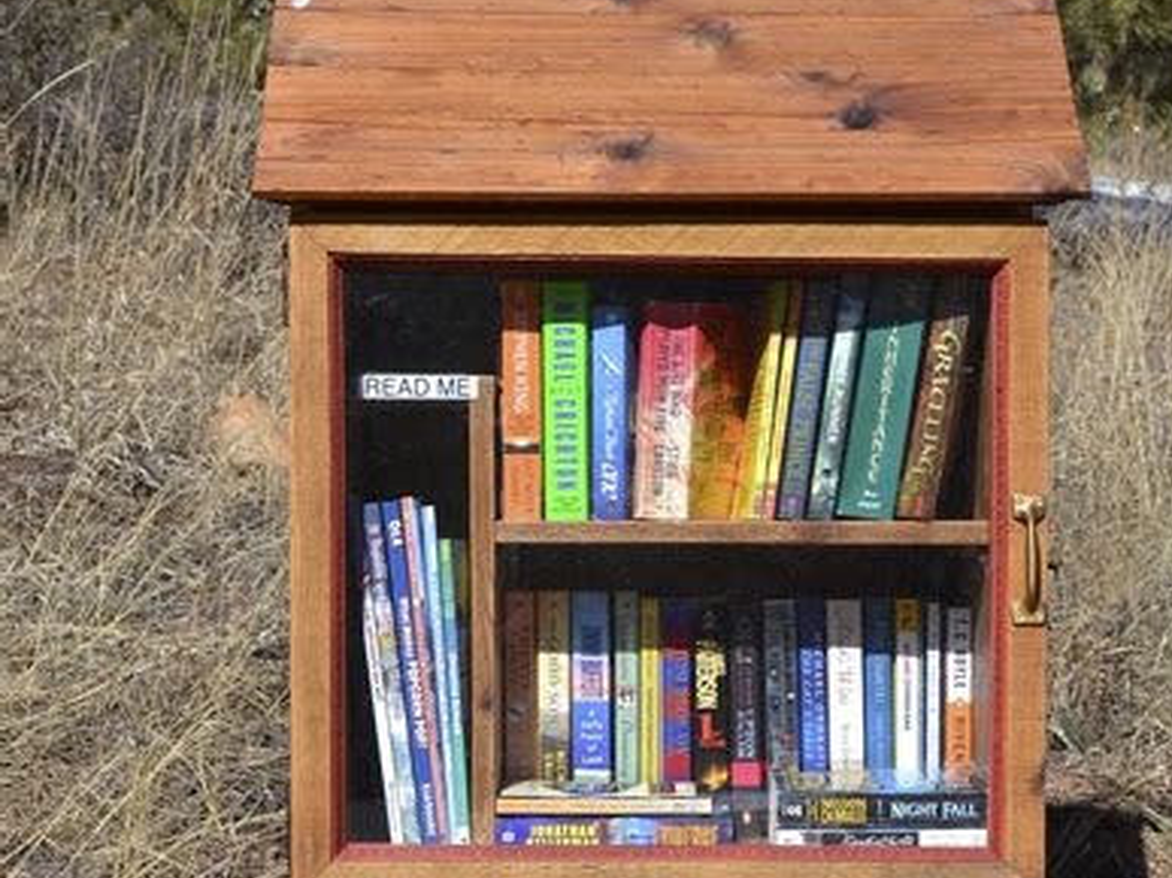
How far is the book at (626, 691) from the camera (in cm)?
215.4
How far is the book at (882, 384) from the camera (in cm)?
207.2
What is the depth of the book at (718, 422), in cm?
209.4
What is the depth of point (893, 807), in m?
2.086
